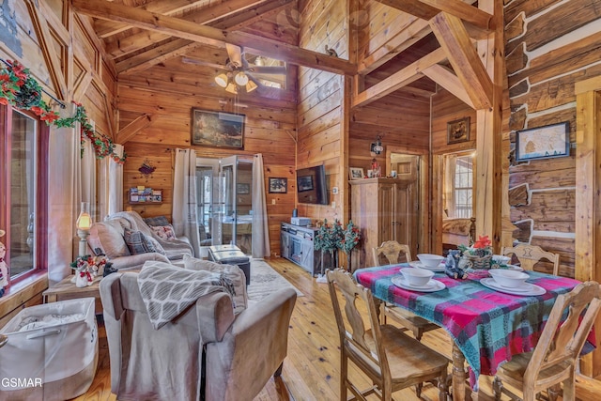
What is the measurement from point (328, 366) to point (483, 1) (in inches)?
150

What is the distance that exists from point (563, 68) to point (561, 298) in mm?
2097

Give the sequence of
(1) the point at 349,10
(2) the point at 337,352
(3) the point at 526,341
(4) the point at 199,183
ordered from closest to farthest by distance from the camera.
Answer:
(3) the point at 526,341 → (2) the point at 337,352 → (1) the point at 349,10 → (4) the point at 199,183

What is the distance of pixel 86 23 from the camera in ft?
11.2

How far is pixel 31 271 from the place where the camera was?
101 inches

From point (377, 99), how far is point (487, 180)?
7.64 feet

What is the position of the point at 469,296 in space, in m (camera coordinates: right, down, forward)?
(0.94, 0.53, 1.52)

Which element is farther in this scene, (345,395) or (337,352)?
(337,352)

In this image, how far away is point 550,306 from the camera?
1538 millimetres

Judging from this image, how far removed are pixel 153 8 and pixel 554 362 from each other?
16.9ft

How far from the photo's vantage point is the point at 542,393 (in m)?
1.86

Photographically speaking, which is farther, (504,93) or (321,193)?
(321,193)

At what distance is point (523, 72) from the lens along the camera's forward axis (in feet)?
8.33

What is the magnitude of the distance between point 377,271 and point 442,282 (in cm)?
43

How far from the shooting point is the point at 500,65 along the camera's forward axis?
8.73ft

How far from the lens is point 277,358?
191cm

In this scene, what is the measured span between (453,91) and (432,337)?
2625 millimetres

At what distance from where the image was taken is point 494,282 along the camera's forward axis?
171cm

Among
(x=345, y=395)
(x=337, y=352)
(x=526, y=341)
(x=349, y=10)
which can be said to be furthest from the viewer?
(x=349, y=10)

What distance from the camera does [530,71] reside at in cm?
249

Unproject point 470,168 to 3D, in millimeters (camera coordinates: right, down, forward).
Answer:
(4197, -791, 6770)

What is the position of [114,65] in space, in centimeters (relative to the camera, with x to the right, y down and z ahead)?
(-327, -237, 480)
